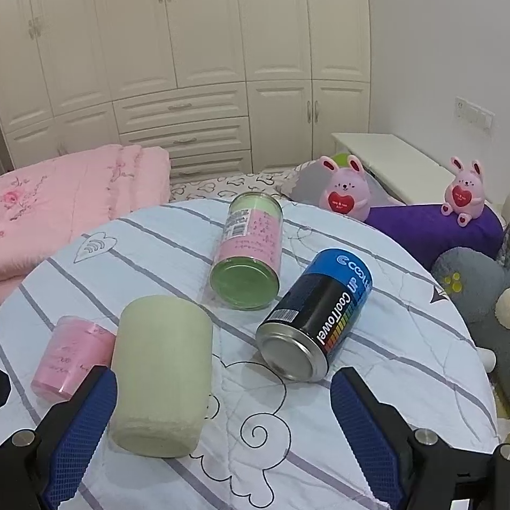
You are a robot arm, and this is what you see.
[request] Suppose I flip the picture like a mirror. Where does the pink-green canister land relative to the pink cup: right or left?
[reply] Left
[request] Where would the pink cup land, bottom or top, once the image is given a quarter-turn counterclockwise?
[reply] Bottom
